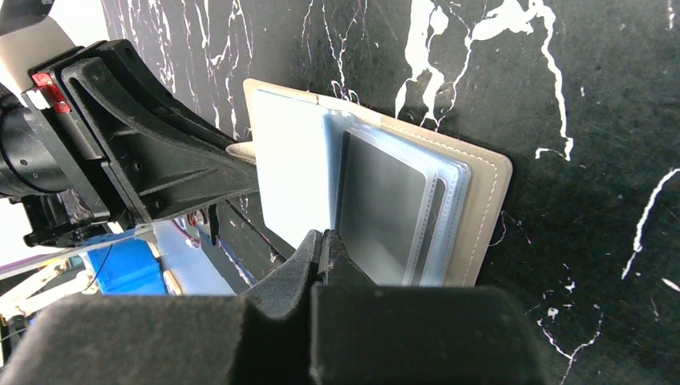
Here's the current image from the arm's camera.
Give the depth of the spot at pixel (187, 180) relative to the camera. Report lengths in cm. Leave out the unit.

21.7

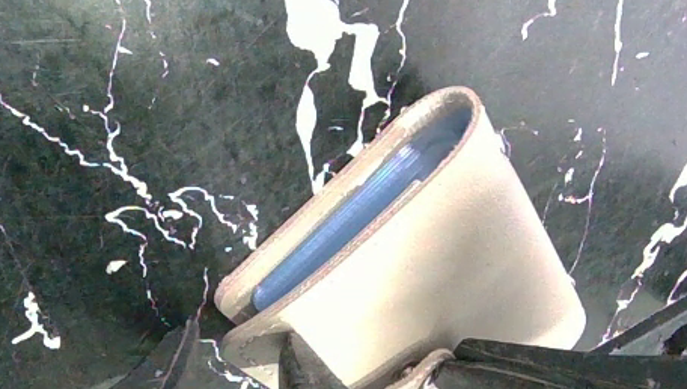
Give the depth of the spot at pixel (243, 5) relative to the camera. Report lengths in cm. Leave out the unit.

11.6

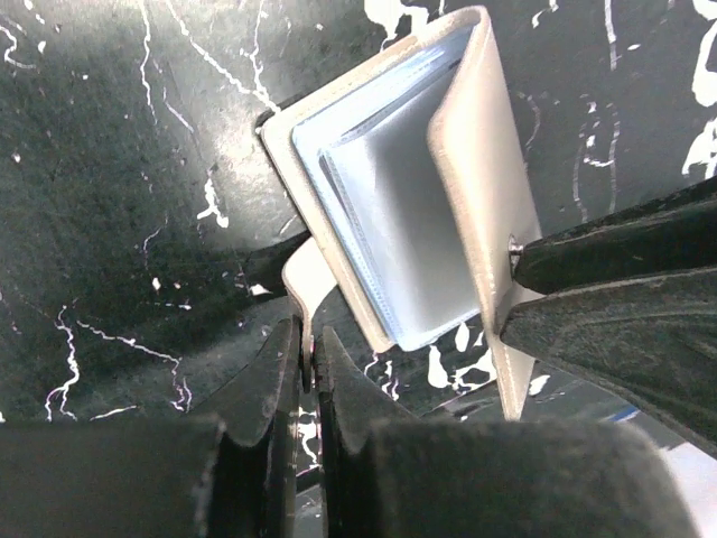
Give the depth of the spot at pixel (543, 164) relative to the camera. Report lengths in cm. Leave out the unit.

19.9

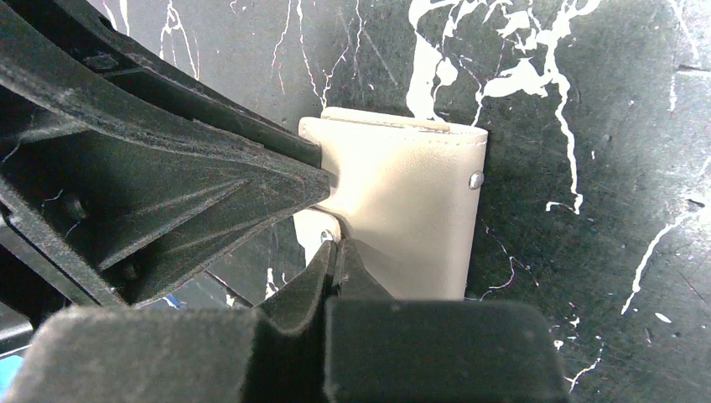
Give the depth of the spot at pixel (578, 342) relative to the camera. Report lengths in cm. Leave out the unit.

13.6

